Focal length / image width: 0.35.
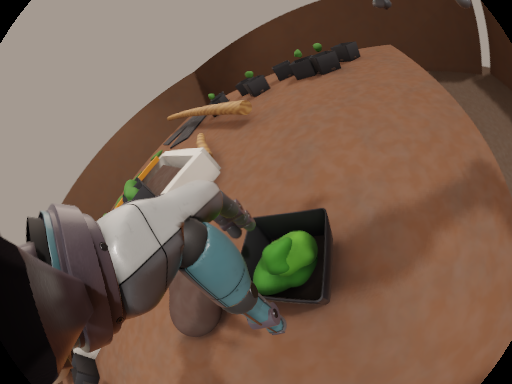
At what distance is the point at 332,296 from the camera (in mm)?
258

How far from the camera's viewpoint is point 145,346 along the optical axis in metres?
0.34

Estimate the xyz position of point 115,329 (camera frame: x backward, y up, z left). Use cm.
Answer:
(-4.0, -5.5, 5.6)

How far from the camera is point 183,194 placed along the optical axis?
104 mm

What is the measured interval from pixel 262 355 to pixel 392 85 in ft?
3.44

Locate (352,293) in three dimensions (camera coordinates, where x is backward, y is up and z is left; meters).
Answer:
(-0.242, -0.176, -0.167)

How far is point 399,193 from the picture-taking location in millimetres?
299

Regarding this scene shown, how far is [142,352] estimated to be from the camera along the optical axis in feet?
1.07

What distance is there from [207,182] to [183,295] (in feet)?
1.11

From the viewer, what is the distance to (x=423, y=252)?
0.20m

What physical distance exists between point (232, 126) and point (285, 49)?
9.308ft

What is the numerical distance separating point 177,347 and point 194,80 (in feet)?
16.49

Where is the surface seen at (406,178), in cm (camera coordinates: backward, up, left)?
(-30.6, 3.1, -34.6)

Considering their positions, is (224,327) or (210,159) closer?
(224,327)

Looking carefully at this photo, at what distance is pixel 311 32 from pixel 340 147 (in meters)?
3.23

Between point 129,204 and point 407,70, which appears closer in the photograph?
point 129,204

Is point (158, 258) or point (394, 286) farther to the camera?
point (394, 286)

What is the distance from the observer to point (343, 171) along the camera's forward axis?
1.392 ft

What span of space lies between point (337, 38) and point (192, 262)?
362.1cm

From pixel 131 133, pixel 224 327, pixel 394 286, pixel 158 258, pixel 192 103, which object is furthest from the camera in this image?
pixel 192 103

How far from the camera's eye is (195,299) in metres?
0.32

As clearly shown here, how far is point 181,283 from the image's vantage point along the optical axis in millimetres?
358

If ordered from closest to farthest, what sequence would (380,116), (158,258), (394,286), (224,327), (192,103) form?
(158,258) < (394,286) < (224,327) < (380,116) < (192,103)
